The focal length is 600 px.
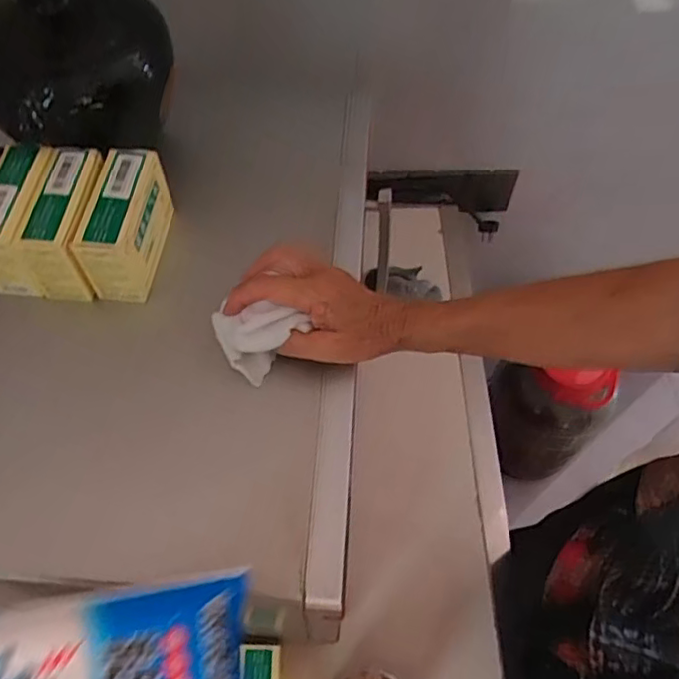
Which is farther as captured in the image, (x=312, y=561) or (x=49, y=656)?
(x=312, y=561)

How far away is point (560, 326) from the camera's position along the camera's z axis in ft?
1.340

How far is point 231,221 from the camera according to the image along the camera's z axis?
0.635 metres

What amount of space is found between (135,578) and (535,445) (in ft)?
2.872

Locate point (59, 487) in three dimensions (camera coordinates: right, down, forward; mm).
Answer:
(-200, 105, 420)

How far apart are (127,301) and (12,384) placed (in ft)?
0.353

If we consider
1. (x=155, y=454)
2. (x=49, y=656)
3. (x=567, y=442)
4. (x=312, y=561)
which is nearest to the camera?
(x=49, y=656)

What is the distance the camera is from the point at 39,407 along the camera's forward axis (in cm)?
44.9

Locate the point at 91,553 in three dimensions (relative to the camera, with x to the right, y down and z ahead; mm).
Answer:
(-168, 145, 396)

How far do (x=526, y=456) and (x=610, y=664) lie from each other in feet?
2.738

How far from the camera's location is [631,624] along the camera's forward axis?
0.302 meters

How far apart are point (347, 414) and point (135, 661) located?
0.210 meters

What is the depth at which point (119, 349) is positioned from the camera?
1.558ft

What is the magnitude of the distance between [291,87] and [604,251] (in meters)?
0.630

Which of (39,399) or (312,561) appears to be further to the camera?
(39,399)

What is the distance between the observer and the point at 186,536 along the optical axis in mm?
410

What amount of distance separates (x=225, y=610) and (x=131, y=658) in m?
0.054

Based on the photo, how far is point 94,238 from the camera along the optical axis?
442mm

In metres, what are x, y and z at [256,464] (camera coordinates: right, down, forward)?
(-0.061, 0.091, 0.437)

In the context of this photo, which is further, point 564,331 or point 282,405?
point 282,405

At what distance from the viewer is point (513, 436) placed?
3.614 feet

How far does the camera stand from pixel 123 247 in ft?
1.461

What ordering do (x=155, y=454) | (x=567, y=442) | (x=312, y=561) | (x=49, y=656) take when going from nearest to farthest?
(x=49, y=656)
(x=312, y=561)
(x=155, y=454)
(x=567, y=442)
